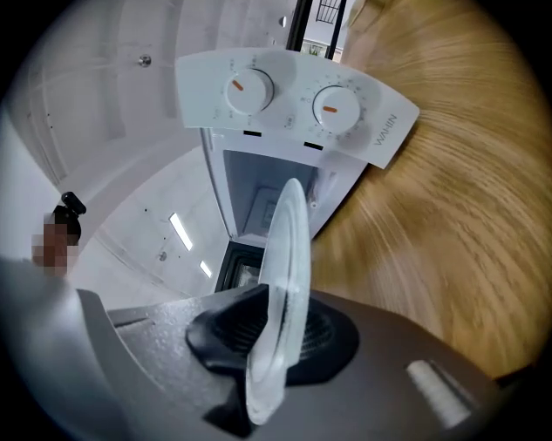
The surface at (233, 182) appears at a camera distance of 9.6 inches.
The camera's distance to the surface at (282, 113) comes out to 3.6 inches.
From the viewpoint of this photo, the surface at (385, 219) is 4.8 inches away.
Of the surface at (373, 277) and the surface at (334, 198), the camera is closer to the surface at (373, 277).
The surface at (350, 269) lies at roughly 6.5 inches from the camera.
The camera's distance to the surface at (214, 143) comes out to 6.0 inches.
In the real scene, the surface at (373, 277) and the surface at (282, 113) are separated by 7.3 inches, point to point.
